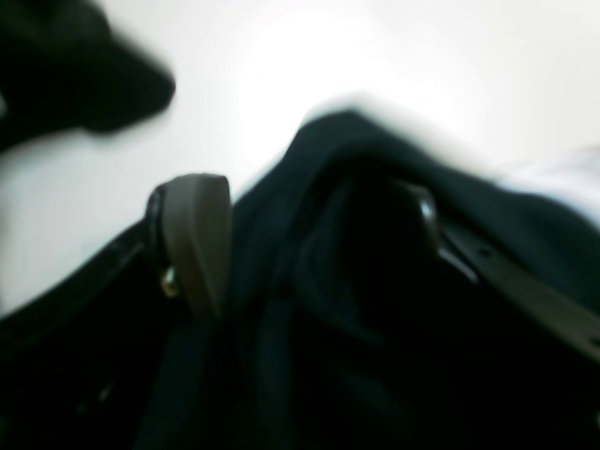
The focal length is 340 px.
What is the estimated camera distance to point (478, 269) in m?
0.068

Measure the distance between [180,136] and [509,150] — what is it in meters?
0.208

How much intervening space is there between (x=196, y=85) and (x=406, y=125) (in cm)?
13.8

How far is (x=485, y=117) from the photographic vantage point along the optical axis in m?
0.224

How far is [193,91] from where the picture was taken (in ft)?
0.724

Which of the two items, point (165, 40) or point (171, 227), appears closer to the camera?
point (171, 227)

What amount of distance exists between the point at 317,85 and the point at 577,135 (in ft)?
0.572

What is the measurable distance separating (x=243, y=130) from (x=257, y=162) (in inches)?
0.91

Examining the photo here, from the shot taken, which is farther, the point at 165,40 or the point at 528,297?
the point at 165,40

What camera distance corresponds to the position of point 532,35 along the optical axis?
0.801ft

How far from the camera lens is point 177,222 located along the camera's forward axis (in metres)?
0.078

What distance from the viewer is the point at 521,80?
0.762ft

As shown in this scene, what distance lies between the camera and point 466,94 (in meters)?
0.228

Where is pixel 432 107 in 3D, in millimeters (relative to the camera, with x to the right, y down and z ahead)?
(87, -77, 224)

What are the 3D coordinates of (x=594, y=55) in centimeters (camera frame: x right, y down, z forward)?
(21.1, -12.2, 24.2)

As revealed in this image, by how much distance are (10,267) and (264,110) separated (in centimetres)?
17.0

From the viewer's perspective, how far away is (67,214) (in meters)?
0.196

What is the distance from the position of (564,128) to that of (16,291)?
0.345 metres

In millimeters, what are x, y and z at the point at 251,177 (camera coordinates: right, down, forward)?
(-29, -28, 206)

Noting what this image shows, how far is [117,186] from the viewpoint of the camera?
0.661ft

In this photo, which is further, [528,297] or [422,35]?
[422,35]
